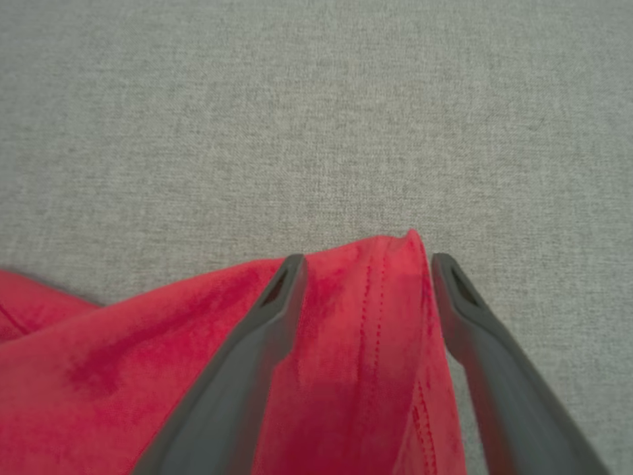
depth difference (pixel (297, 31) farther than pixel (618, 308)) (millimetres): 37
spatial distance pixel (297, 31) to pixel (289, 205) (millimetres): 88
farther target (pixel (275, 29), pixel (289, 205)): pixel (275, 29)
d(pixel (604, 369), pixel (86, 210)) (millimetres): 210
